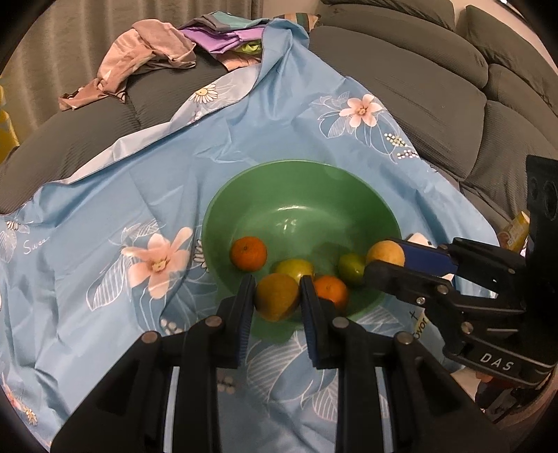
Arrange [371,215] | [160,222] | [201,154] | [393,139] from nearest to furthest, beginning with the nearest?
[371,215] < [160,222] < [201,154] < [393,139]

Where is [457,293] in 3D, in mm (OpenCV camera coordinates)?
(93, 34, 78)

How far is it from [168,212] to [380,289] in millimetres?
299

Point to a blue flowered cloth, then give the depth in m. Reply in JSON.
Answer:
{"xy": [104, 216], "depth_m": 0.291}

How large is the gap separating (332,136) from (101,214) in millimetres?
532

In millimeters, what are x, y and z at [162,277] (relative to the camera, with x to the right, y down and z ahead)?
(-133, 56, 211)

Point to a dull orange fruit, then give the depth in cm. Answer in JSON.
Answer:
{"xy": [275, 296], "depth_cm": 10.1}

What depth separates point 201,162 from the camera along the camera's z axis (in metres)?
0.339

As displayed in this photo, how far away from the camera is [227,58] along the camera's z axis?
442mm

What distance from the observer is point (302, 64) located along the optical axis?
18.91 inches

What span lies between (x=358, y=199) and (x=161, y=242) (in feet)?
0.876

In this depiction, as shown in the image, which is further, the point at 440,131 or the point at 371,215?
the point at 440,131

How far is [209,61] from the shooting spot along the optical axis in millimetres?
425

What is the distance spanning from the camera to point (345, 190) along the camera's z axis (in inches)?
10.56

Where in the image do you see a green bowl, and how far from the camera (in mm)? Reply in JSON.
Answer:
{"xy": [243, 206], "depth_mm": 261}

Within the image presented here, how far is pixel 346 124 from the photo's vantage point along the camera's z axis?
0.476 m

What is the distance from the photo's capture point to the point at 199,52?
402 millimetres

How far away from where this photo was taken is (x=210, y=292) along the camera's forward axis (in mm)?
232

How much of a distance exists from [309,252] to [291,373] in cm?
14.8

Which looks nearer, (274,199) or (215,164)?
(274,199)

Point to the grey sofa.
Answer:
(453, 87)
